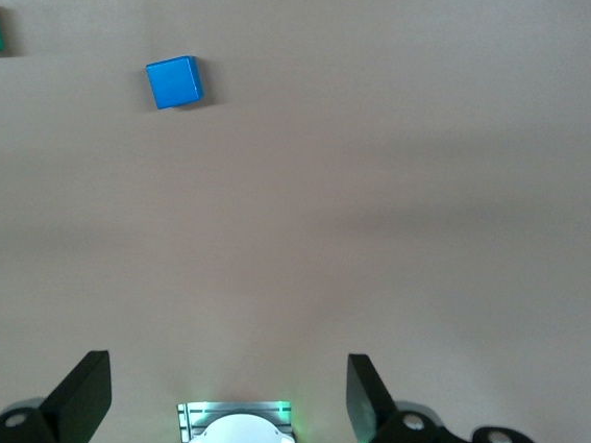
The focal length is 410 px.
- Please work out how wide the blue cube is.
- Approx. 5.7 centimeters
